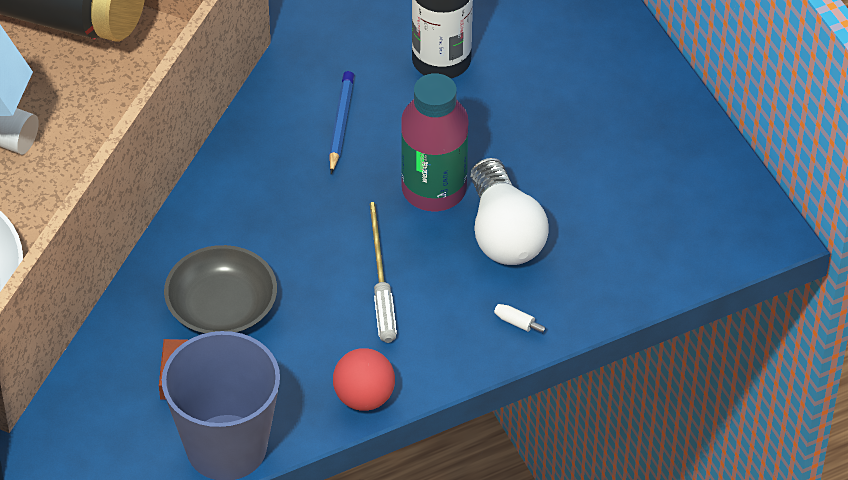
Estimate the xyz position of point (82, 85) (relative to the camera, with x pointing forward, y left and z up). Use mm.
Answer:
(2247, 257, 116)

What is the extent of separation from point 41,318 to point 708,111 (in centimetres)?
53.6

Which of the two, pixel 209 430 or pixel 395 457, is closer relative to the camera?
pixel 209 430

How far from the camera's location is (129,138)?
6.804 feet

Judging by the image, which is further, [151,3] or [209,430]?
[151,3]

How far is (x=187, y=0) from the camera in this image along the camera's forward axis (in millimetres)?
2270

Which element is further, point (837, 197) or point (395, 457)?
point (395, 457)

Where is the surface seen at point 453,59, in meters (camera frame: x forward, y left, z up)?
(2.240, -0.022, 0.135)

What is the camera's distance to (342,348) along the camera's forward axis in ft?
6.880

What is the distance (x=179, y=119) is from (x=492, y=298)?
26.0cm

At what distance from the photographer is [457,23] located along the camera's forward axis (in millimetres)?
2211

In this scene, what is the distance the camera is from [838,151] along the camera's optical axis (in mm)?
2087

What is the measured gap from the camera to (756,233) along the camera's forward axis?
85.18 inches

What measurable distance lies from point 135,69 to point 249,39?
0.306 feet

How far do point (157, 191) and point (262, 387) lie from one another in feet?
0.696

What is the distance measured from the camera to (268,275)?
2117 mm

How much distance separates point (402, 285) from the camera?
6.996 ft
